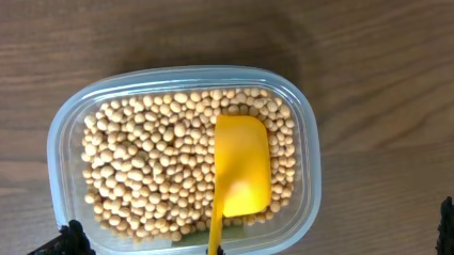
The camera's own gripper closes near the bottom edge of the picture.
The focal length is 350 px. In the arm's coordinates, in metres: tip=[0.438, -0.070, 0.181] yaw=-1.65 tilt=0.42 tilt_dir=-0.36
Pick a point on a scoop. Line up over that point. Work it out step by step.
Scoop: pixel (240, 145)
Where the gripper would land: (229, 175)
Error right in the image ~ 0.007 m
Error up in the image ~ 0.018 m
Image right, in the arm's axes = (cos(yaw), sin(yaw)) = (cos(-1.65), sin(-1.65)) = (-0.079, -0.997)
Image up, in the arm's axes = (-sin(yaw), cos(yaw)) = (0.997, -0.079)
Move = error right * image right + error up * image up = 0.007 * (-0.079, -0.997) + 0.018 * (0.997, -0.079) = (0.017, -0.008) m
Target = tip + move = (0.438, -0.070) + (0.017, -0.008) = (0.455, -0.078) m
Length of the move = sqrt(0.017**2 + (-0.008)**2) = 0.019 m
Already lined up (within 0.02 m)? 0.019 < 0.02, so yes
